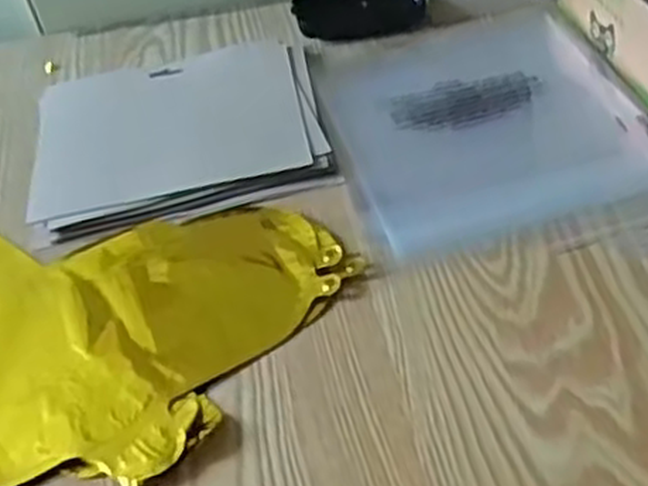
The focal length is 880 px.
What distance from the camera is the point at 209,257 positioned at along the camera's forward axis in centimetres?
55.9

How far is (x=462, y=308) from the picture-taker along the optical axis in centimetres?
49.9

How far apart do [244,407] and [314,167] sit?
0.197 m

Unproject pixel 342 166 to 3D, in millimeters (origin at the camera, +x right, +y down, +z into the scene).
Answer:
(13, -54, 608)

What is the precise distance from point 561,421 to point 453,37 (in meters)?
0.395

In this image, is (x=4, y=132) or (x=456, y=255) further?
(x=4, y=132)

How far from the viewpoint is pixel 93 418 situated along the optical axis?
0.475 m

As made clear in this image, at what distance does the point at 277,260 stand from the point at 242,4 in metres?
0.367

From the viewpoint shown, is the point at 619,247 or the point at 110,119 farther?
the point at 110,119

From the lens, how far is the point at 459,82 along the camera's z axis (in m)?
0.671

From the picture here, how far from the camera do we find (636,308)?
0.478 meters

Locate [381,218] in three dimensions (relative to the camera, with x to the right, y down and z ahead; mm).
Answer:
(38, -16, 566)

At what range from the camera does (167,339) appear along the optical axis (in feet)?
1.676

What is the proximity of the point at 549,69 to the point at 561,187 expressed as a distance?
0.137 meters

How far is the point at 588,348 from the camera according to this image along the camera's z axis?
464 millimetres

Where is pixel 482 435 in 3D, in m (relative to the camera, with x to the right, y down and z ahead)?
(0.079, 0.096, 0.434)

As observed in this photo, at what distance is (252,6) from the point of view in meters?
0.823

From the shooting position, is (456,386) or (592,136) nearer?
(456,386)

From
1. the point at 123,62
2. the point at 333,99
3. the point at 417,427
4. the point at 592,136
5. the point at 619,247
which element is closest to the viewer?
the point at 417,427

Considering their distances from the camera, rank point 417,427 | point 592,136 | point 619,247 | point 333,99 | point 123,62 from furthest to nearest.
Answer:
point 123,62
point 333,99
point 592,136
point 619,247
point 417,427

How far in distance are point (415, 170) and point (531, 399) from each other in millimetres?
206

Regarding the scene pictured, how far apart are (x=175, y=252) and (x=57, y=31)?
352 mm

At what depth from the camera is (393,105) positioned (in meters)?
0.658
